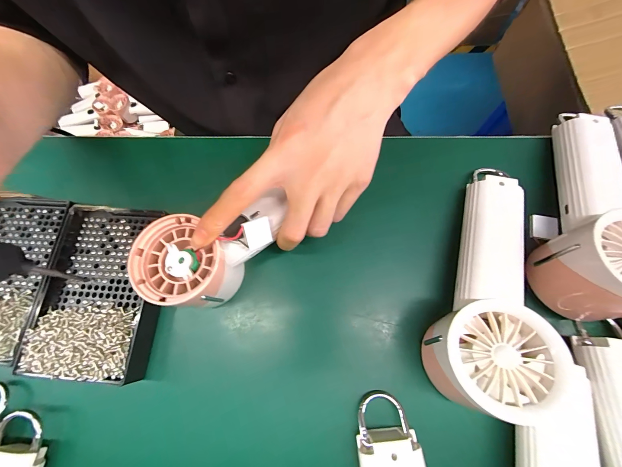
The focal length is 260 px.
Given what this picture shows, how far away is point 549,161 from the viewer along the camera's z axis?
0.238 metres

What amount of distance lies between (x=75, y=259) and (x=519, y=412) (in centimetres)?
33.3

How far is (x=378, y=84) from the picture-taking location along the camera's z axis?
18.3cm

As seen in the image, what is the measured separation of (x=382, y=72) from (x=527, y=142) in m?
0.179

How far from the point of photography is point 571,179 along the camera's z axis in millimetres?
213

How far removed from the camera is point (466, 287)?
0.608 ft

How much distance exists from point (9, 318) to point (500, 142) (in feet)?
1.487

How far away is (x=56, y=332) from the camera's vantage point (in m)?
0.201

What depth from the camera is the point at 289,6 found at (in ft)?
0.664

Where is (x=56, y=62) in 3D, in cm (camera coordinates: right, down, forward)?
(-22.8, -15.4, 23.7)

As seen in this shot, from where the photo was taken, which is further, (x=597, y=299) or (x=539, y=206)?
(x=539, y=206)

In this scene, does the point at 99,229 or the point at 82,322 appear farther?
the point at 99,229

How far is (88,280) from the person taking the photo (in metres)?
0.223

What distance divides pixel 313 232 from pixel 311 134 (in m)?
0.068

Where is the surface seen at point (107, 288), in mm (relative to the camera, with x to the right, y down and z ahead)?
(-169, 46, 219)

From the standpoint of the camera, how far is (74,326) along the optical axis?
0.666ft

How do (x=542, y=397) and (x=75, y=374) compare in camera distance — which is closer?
(x=542, y=397)

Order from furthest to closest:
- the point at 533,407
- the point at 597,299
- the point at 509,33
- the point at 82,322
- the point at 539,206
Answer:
the point at 509,33, the point at 539,206, the point at 82,322, the point at 597,299, the point at 533,407

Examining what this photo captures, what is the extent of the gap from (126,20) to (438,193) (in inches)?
12.63

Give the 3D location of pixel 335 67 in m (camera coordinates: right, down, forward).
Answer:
(0.018, -0.119, 0.189)

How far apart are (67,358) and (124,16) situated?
0.857 ft

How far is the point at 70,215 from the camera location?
9.15 inches

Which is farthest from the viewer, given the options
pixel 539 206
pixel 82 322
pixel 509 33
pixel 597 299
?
pixel 509 33
